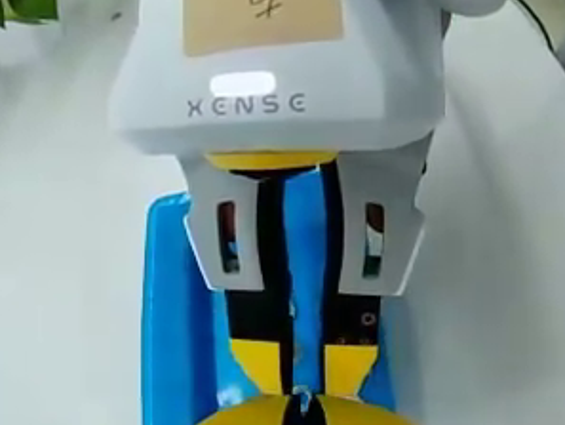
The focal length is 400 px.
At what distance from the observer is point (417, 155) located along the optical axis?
0.12 m

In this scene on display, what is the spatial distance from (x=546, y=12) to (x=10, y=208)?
2086mm

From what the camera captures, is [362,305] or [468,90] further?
[468,90]

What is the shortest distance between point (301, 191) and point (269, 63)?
0.17 metres

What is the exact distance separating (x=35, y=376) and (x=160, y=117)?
0.921ft

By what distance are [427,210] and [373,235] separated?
0.460ft

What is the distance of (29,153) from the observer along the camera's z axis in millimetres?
357

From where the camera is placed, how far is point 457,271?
9.32 inches

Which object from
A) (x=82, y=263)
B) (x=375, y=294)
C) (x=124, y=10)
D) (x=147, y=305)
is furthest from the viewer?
(x=124, y=10)

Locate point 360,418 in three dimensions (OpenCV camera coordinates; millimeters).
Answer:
(19, 52, 91)

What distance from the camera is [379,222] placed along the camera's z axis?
0.14 m

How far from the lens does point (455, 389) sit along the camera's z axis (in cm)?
20.3

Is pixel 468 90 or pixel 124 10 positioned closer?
pixel 468 90

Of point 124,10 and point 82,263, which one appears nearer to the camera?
point 82,263

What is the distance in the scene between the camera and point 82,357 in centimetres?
24.7

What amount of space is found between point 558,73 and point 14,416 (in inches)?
21.96

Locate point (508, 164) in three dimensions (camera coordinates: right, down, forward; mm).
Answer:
(169, -36, 266)

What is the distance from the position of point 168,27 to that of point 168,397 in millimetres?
193

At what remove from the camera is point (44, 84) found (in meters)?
0.41

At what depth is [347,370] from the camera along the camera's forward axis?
5.91 inches

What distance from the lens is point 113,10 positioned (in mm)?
467

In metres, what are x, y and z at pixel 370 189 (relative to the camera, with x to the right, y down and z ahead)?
(0.029, -0.008, 0.131)

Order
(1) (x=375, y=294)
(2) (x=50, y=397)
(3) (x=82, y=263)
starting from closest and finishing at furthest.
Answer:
(1) (x=375, y=294), (2) (x=50, y=397), (3) (x=82, y=263)
